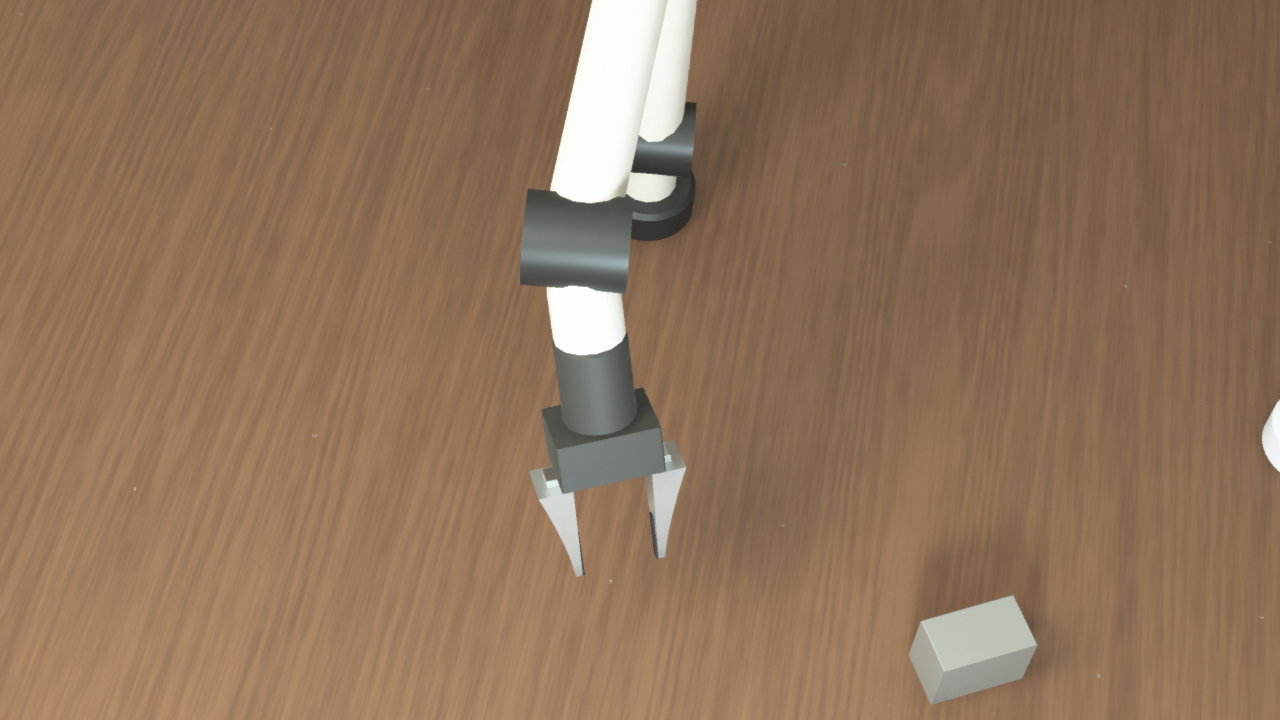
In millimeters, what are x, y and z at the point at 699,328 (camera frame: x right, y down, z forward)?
(49, -26, 1759)

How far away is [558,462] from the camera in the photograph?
1.409m

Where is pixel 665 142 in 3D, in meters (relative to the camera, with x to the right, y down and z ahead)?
(0.021, -0.175, 1.724)

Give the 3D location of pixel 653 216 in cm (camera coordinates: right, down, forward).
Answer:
(1.1, -11.9, 177.9)

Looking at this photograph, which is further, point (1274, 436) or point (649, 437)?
point (1274, 436)

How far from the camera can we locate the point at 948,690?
156.5cm

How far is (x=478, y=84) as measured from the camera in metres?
1.894

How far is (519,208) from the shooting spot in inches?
71.58

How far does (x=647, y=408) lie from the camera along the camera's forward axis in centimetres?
143.4

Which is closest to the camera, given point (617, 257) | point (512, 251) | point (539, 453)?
point (617, 257)

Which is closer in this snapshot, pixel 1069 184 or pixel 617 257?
pixel 617 257

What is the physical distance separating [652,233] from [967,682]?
0.470m

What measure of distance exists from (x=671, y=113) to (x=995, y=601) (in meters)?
0.460

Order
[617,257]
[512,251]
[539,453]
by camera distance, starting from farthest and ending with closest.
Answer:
[512,251]
[539,453]
[617,257]

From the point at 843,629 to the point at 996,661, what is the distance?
4.79 inches

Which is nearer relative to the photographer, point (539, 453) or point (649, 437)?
point (649, 437)

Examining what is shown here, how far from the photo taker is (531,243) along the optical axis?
4.360ft

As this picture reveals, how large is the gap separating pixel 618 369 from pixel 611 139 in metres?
0.150

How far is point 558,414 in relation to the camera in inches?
56.64

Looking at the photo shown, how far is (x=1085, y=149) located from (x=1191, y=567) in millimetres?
421

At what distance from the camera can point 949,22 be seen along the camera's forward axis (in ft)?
6.472

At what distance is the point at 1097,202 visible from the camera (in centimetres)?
186.1

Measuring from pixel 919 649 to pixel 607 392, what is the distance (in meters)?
0.347
